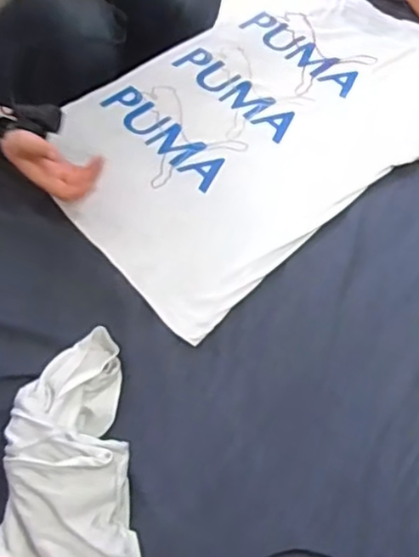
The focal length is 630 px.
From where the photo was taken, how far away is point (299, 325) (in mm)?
727

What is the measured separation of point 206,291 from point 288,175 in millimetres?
210

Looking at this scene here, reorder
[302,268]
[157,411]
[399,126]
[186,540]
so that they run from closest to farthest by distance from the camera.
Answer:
[186,540] → [157,411] → [302,268] → [399,126]

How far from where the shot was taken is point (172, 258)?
2.626ft

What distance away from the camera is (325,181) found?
838 mm

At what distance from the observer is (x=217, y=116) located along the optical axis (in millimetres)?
921

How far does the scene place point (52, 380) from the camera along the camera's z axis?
0.70m

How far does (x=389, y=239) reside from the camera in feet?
2.54

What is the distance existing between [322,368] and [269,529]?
0.18 metres

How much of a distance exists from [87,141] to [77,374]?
0.36 meters

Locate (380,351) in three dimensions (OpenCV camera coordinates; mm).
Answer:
(195, 84, 692)

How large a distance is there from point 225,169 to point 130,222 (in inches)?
5.92

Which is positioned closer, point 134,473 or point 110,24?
point 134,473

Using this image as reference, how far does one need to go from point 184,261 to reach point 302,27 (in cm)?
47.7

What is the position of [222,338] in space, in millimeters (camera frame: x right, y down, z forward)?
(17, 71, 738)

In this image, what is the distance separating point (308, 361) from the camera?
702 millimetres

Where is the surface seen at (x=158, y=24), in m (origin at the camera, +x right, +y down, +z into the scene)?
(-0.080, -0.421, 1.071)

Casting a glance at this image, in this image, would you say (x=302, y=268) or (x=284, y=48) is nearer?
(x=302, y=268)

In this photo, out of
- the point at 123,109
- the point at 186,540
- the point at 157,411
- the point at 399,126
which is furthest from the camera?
the point at 123,109

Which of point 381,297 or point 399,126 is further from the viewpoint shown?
point 399,126

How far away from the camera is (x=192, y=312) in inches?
29.82

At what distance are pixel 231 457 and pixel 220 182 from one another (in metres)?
0.38

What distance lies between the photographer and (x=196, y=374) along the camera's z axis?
718mm
